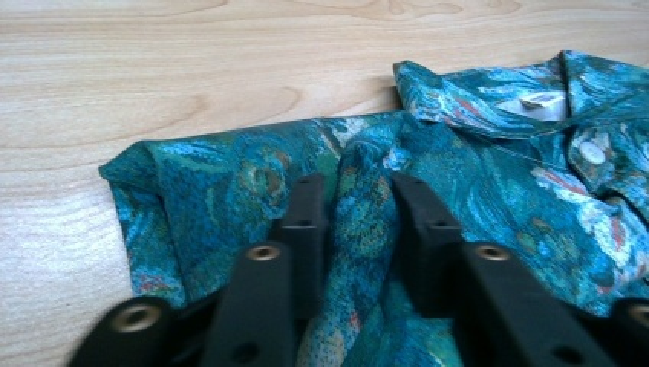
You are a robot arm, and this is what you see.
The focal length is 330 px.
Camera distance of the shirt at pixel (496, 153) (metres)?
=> 0.141 metres.
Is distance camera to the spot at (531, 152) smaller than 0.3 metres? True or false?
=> True.
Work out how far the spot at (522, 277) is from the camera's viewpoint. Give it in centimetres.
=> 6.1 centimetres.
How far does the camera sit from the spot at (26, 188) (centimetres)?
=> 10.4 centimetres.
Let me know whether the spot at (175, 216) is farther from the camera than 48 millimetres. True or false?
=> True.
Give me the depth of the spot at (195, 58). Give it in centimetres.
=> 14.6 centimetres.
